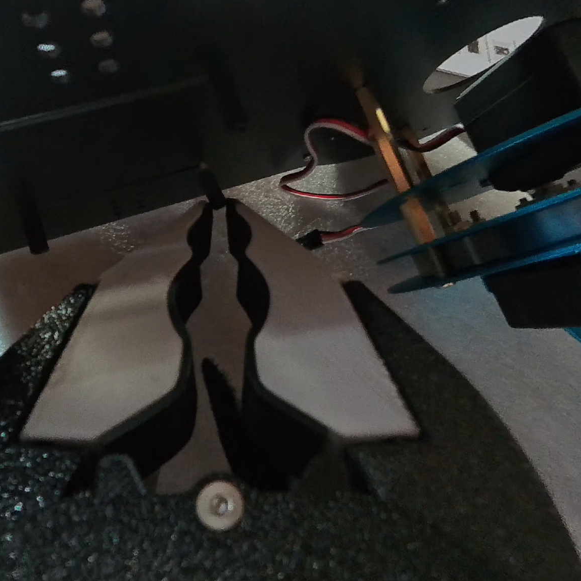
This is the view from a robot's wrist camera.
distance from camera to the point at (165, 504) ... 5 centimetres.
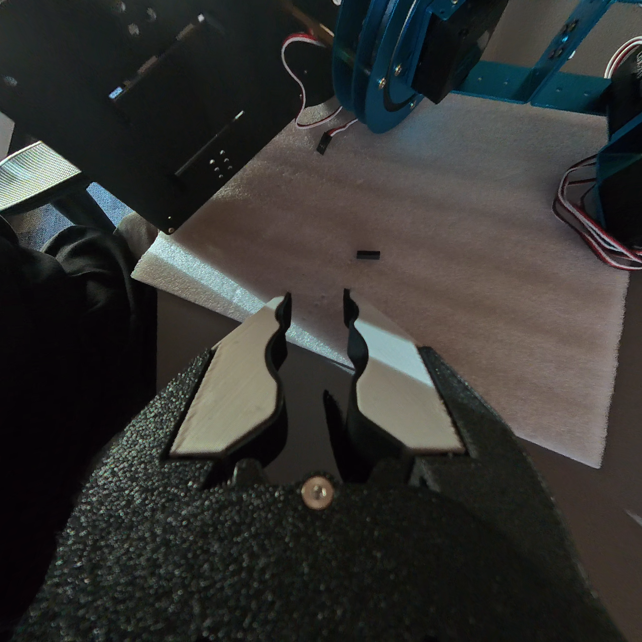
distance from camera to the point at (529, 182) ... 19 centimetres.
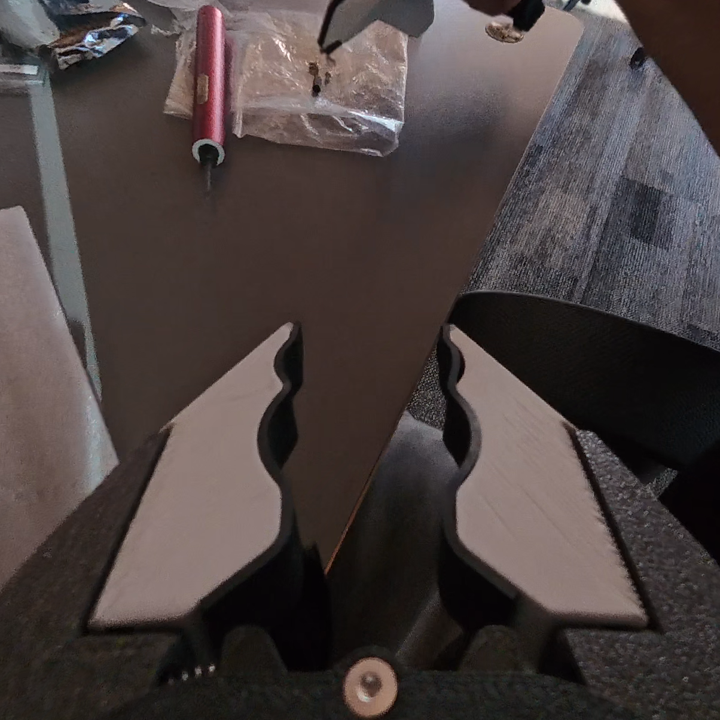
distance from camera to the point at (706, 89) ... 33 centimetres.
